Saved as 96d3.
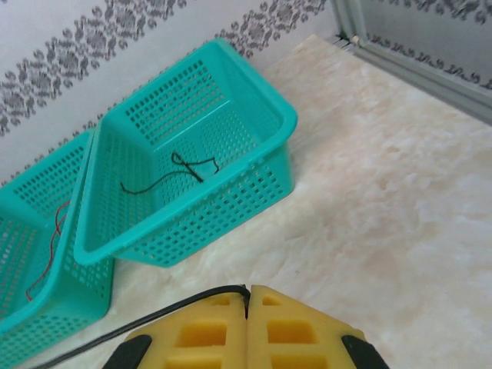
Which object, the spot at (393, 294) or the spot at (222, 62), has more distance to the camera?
the spot at (222, 62)
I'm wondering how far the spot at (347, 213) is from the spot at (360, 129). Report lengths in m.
0.122 meters
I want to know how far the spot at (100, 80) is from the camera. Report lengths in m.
0.527 meters
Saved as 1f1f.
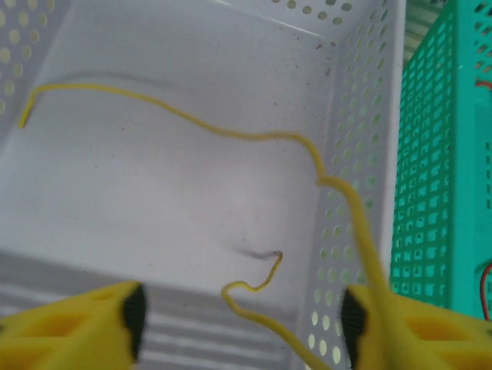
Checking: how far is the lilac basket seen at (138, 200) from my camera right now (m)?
0.219 meters
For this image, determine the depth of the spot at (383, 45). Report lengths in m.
0.212 meters
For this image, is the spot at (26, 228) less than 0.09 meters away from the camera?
nope
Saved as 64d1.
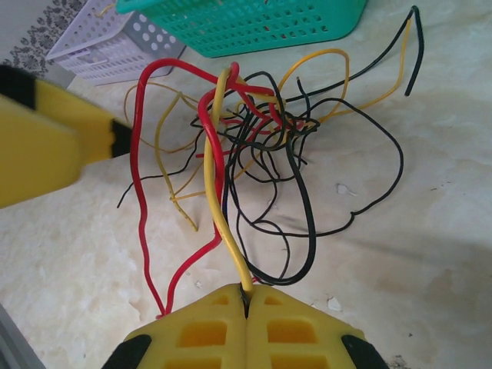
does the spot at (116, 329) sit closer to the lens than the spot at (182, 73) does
yep
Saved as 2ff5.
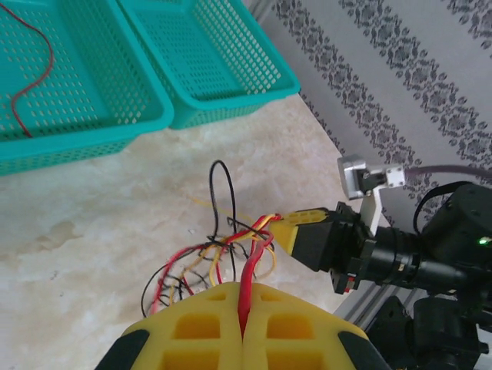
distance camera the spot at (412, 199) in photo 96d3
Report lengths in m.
0.285 meters
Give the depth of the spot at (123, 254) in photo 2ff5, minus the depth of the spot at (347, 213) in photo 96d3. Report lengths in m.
0.047 meters
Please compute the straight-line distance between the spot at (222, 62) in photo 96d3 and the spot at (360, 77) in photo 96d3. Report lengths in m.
0.221 meters
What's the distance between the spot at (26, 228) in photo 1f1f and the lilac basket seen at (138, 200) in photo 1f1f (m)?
0.074 meters
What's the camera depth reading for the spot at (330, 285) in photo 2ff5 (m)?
0.497 meters
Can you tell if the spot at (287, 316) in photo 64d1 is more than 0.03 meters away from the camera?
yep
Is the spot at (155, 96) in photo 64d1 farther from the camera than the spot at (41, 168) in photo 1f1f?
yep
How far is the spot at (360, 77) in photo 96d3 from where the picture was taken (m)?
0.435 meters
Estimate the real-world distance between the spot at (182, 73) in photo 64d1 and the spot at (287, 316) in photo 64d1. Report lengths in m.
0.382 meters
